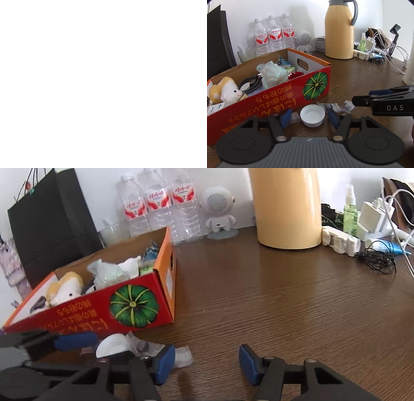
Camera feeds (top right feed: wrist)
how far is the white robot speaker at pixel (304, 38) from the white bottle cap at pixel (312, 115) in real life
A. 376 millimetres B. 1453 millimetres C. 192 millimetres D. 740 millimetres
A.
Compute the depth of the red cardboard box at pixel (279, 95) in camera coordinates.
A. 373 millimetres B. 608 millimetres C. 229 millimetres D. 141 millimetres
D.
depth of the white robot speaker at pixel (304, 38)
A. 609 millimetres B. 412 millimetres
B.
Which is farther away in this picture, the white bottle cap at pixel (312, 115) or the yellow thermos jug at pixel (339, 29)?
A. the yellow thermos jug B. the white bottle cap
A.
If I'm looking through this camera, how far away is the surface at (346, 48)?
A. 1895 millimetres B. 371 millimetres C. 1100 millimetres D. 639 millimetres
B.
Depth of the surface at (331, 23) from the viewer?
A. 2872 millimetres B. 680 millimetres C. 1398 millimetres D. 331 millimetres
D.
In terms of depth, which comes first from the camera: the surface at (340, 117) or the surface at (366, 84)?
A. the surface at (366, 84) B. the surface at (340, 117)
B.
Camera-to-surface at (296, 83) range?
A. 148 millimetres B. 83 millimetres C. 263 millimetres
A.
